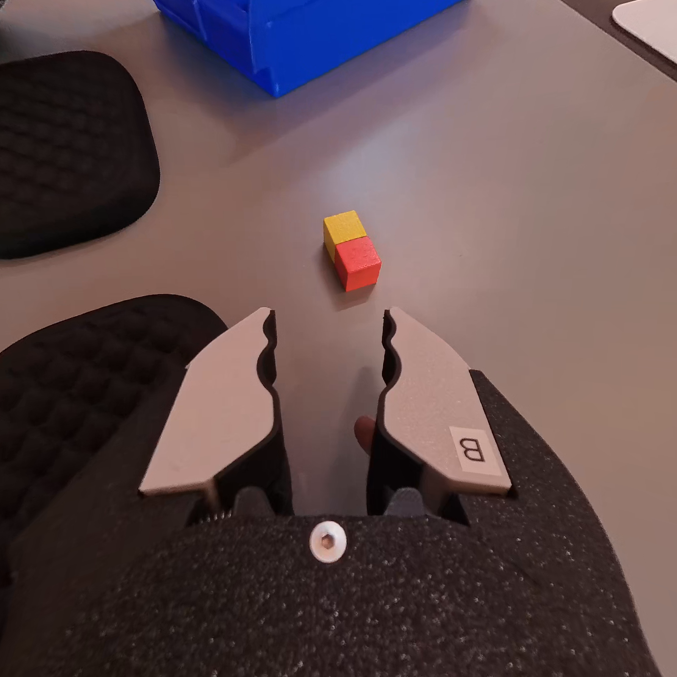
Estimate the true distance between the red base cube at (357, 262) and the counter at (521, 203). (Unit: inches) Format: JSON
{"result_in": 5.3}

Estimate the true distance between the point at (477, 57) and the yellow cube at (342, 227). (Unit: inches) Format: JSON
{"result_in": 9.8}

Estimate the true distance between the point at (641, 224) and the point at (489, 72). (Unit: inches) Format: JSON
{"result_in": 7.2}

Estimate the true distance between the point at (396, 597) and the point at (249, 282). (Unit: inches) Format: JSON
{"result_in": 6.6}

Estimate the true distance between the point at (57, 102) and the point at (513, 158). (Unit: inches) Format: JSON
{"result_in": 13.2}

distance from camera to the counter at (521, 203)? (Unit: inches) Format: JSON
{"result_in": 8.3}

